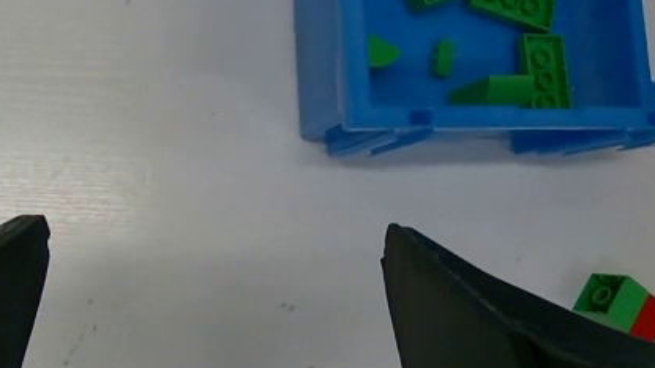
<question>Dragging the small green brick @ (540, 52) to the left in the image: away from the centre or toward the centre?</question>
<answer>toward the centre</answer>
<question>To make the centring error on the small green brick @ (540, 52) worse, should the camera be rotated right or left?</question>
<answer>left</answer>
